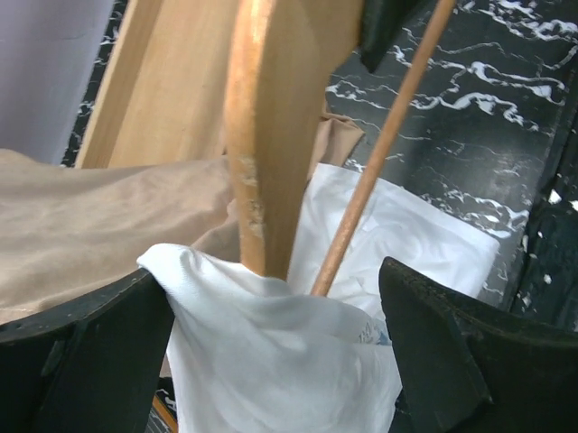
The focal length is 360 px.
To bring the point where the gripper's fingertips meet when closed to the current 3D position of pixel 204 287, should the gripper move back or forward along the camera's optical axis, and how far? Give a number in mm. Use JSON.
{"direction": "back", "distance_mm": 35}

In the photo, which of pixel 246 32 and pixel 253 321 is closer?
pixel 246 32

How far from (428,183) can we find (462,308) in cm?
38.7

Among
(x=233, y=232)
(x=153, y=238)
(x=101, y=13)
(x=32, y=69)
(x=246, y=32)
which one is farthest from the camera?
(x=101, y=13)

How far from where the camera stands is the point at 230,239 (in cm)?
26.5

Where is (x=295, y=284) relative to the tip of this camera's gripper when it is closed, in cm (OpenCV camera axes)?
(1.9, 6.5, 30.1)

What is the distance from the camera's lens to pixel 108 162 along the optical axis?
57.7 cm

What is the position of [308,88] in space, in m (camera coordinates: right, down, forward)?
(0.008, -0.041, 0.112)

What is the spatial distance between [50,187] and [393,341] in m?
0.341

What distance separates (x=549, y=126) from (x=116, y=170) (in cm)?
51.0

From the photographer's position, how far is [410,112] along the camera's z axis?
1.499ft

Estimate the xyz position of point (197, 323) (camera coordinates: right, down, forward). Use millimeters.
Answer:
(-29, 35, 119)

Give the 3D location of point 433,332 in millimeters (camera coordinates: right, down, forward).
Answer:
(40, 30, 94)

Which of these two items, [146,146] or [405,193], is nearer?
[405,193]

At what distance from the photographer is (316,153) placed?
0.442m

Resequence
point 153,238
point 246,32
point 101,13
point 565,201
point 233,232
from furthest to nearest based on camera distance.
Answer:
point 101,13, point 565,201, point 233,232, point 153,238, point 246,32

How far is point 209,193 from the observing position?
1.170 ft

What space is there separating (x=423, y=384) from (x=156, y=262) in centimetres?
9.0

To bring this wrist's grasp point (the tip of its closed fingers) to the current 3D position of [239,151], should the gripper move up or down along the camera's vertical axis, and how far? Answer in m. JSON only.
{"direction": "up", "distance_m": 0.038}

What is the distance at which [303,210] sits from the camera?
17.15 inches

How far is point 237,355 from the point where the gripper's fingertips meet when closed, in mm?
42

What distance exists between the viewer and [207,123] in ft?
1.749

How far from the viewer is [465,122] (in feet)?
1.437

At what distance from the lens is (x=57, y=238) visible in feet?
0.702

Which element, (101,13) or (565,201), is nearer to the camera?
(565,201)

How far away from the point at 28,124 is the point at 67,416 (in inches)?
25.33

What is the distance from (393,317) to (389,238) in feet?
1.053
